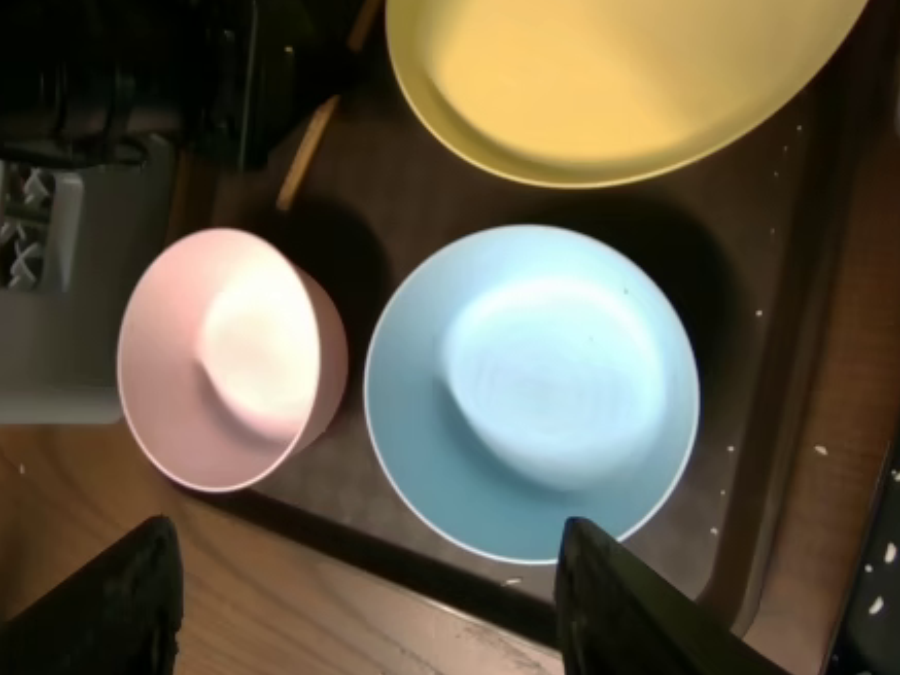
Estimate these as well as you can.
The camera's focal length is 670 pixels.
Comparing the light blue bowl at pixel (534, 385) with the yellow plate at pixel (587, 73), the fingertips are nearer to the light blue bowl.
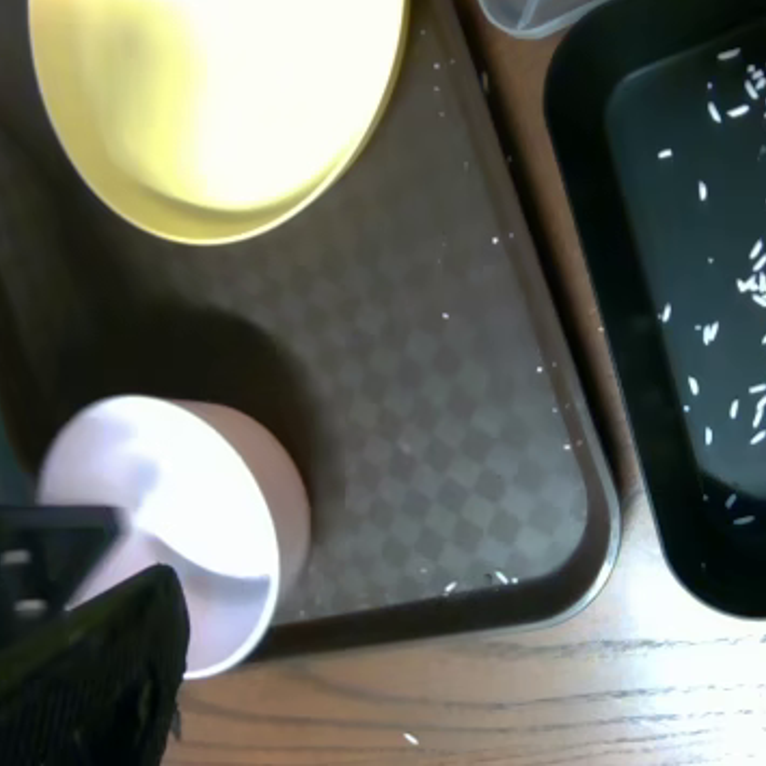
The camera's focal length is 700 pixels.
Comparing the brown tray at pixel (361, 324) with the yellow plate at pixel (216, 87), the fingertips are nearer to the brown tray.
